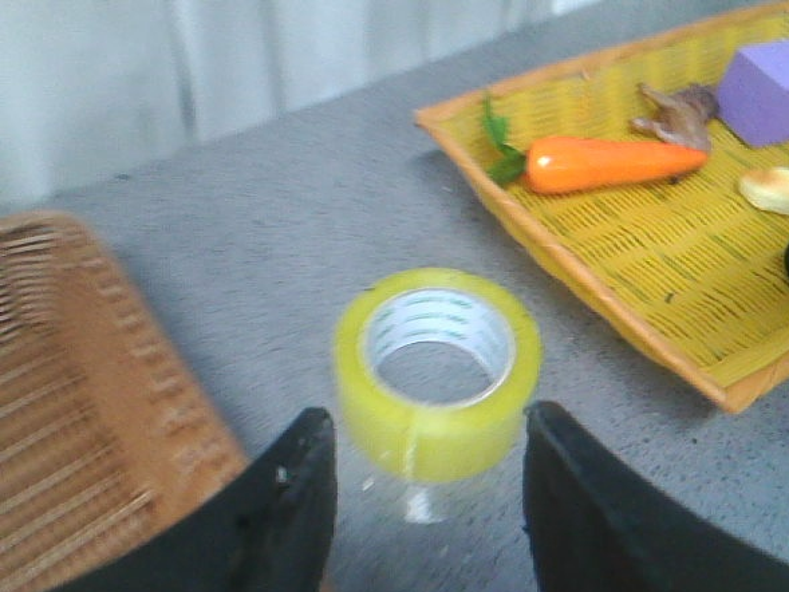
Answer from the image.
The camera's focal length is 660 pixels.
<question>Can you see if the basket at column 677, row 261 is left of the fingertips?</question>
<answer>Nope.</answer>
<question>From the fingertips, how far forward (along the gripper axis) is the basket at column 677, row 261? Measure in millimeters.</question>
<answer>338</answer>
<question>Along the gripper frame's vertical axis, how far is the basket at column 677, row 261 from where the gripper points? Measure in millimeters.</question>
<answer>down by 68</answer>
